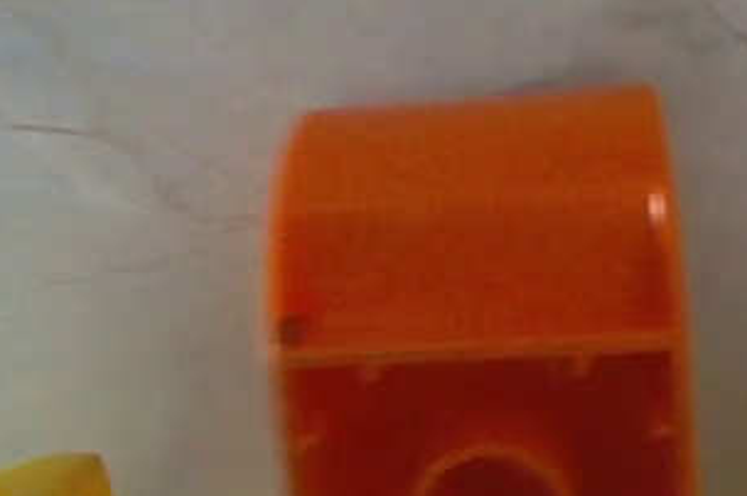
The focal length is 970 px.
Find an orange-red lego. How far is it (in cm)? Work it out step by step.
Location: (485, 406)
Opposite edges: (280, 436), (694, 402)
Apparent span = √((694 − 280)² + (436 − 402)²) = 415 px
Real span ≈ 3.3 cm
Depth = focal length × real span ÷ apparent span = 970 × 3.3 ÷ 415 = 7.7 cm
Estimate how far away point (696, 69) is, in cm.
8.9
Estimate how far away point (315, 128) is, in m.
0.085
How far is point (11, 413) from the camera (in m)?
0.103
